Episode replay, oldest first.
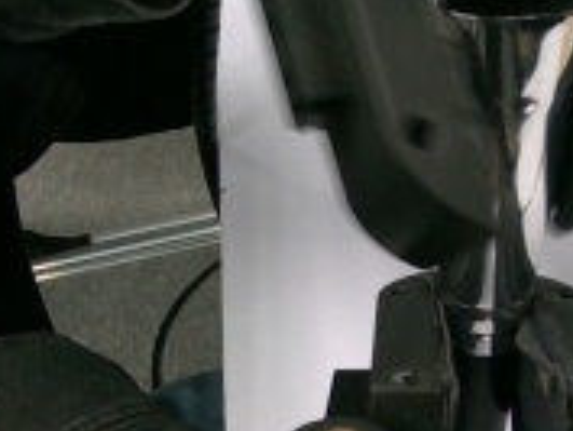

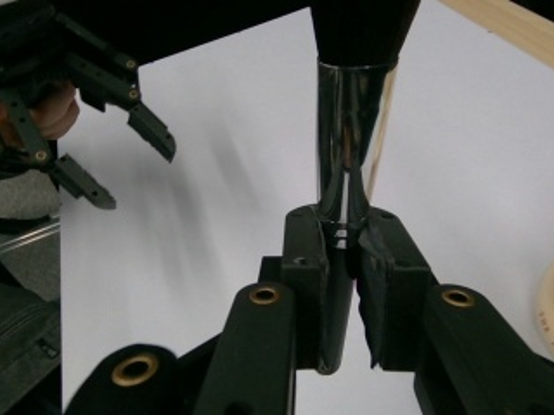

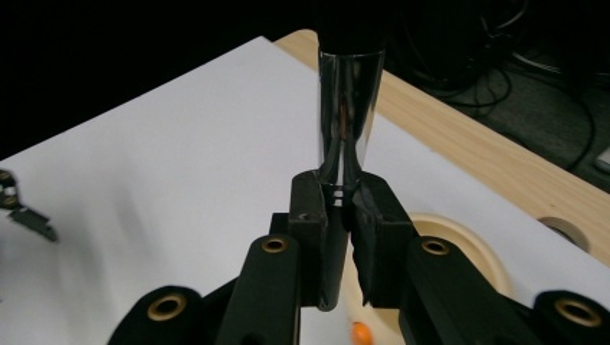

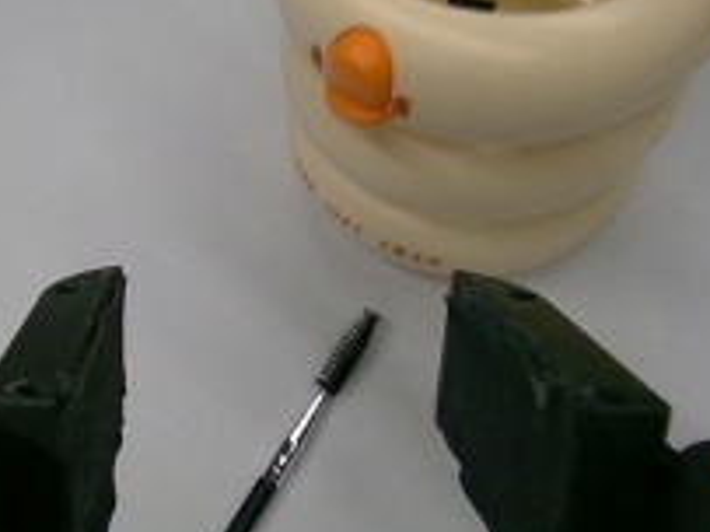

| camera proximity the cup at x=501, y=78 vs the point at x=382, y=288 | the cup at x=501, y=78 |
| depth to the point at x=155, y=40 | 11 inches |
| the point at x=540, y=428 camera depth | 3 inches |
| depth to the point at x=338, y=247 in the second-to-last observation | 4 inches |
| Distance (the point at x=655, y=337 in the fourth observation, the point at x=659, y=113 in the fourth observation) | 3 inches |
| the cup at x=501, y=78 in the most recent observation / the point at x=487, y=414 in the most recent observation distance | 4 inches |
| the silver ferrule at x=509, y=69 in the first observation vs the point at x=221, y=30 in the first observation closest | the silver ferrule at x=509, y=69 in the first observation |
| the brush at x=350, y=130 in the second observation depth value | 3 inches |
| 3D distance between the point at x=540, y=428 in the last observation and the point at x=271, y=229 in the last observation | 7 inches |
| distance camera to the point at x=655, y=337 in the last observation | 9 inches |
